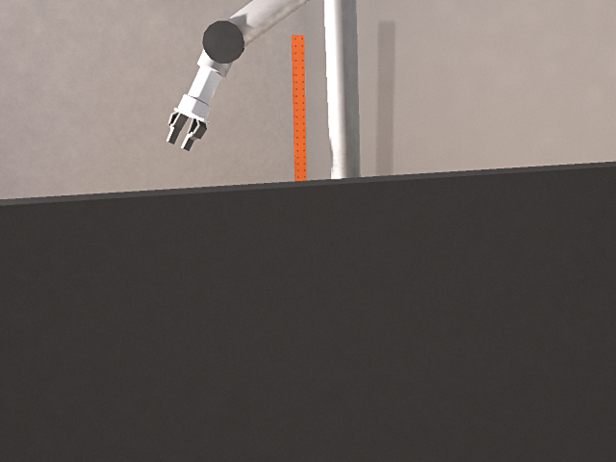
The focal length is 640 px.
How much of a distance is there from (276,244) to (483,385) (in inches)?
9.44

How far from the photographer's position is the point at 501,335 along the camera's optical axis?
572mm

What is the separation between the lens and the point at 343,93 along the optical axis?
4.630ft

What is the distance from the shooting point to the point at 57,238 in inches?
18.31

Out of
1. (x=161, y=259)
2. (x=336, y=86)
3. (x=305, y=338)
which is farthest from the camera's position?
(x=336, y=86)

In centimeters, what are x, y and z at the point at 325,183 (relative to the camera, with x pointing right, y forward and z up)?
(1.4, 50.3, 3.7)

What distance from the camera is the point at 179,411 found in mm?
525

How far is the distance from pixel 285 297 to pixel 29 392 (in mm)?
210

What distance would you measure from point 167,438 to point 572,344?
0.372m

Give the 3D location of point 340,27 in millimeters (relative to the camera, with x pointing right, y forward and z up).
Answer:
(69, 1371, 436)

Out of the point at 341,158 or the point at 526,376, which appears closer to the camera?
the point at 526,376

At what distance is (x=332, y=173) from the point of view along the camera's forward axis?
1483mm

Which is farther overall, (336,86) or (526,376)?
(336,86)

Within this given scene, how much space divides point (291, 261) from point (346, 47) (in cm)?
97.6

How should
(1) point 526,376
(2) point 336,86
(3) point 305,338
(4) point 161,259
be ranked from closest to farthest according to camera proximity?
1. (4) point 161,259
2. (3) point 305,338
3. (1) point 526,376
4. (2) point 336,86

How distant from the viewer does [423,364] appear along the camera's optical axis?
0.563 m

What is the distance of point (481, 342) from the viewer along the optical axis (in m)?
0.570

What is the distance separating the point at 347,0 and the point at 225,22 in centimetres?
26.8

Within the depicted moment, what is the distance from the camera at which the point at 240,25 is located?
140.0cm

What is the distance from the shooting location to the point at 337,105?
4.664ft

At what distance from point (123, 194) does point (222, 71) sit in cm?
101.1

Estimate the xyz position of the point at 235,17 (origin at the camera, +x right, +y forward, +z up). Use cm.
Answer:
(-16.0, 140.6, 46.8)
